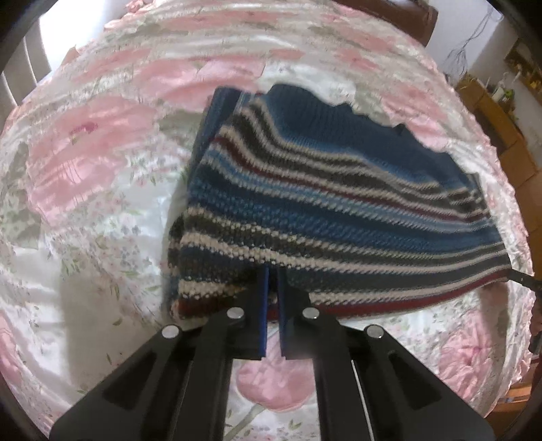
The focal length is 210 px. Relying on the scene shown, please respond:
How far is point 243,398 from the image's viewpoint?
10.4cm

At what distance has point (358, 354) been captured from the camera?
0.063m

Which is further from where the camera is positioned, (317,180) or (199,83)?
(199,83)

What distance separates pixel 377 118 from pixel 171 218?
13.81 inches

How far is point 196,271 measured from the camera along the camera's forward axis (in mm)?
118

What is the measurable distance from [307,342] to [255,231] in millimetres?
84

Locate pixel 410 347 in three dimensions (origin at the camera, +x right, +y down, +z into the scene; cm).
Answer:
(13.8, 12.4, 14.4)

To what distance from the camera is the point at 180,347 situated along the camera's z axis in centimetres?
6.0

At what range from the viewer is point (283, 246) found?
140 mm

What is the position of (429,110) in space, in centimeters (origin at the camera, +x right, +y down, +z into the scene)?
(42.7, -30.6, 38.0)

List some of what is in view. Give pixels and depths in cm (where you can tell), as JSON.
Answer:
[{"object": "wooden headboard", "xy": [389, 6]}, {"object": "small knitted sweater", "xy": [338, 210], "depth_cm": 16.7}]

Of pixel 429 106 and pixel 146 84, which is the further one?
pixel 429 106

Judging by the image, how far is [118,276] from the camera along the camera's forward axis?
11.6cm

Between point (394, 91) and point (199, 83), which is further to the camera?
point (394, 91)

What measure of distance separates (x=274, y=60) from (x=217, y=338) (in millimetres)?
374

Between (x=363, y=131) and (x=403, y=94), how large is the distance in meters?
0.337

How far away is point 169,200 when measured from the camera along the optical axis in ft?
0.504

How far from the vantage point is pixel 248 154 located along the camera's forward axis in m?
0.164
